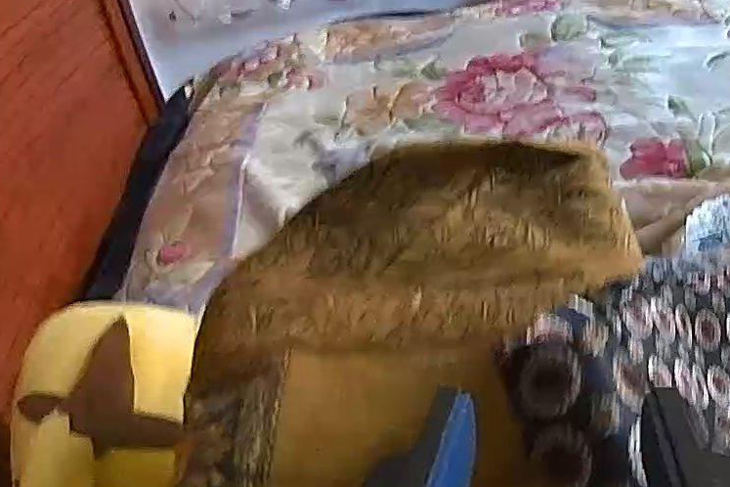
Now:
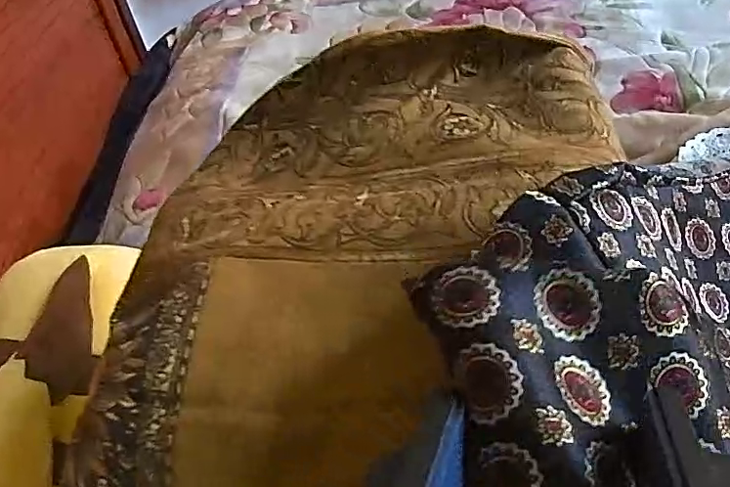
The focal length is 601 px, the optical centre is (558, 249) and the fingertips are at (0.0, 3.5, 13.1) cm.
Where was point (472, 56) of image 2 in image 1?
[505, 166]
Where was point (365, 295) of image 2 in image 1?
[426, 390]
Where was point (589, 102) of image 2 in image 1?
[612, 213]
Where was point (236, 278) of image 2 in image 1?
[307, 371]
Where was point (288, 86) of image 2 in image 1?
[339, 188]
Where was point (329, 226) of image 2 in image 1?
[390, 328]
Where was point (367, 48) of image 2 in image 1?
[410, 157]
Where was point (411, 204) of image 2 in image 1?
[461, 311]
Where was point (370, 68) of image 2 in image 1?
[413, 176]
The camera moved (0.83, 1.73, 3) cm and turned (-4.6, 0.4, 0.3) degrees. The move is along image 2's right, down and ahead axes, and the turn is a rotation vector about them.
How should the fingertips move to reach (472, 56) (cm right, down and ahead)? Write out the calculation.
In image 1: (505, 166)
Lens distortion: too large to triangulate
Estimated depth ≈ 21.0 cm
Right of the camera ≈ -3.2 cm
Down from the camera ≈ -7.1 cm
Offset = (right, down, depth) - fingertips = (-3.2, -7.1, 21.0) - (0.0, 3.5, 13.1) = (-3.2, -10.6, 7.9) cm
If I closed now, would that point be between the fingertips? no
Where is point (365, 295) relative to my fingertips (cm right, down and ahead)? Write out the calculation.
In image 1: (426, 390)
Lens distortion: small
Corrected for the turn = (426, 390) rotated by (4.6, -0.4, -0.3) degrees = (424, 341)
Shift in x = 424 - 365 = 59 px
Pixels from centre = 424 - 558 = -134 px
Depth = (focal length × move right - pixels from centre × move ahead) / shift = (601 × 0.83 - (-134) × 3) / 59 = (498.83 - (-402)) / 59 = 900.83 / 59 = 15.3 cm
Right of the camera ≈ -5.1 cm
Down from the camera ≈ 1.2 cm
Offset = (right, down, depth) - fingertips = (-5.1, 1.2, 15.3) - (0.0, 3.5, 13.1) = (-5.1, -2.3, 2.2) cm
If I closed now, would that point be between the fingertips? no
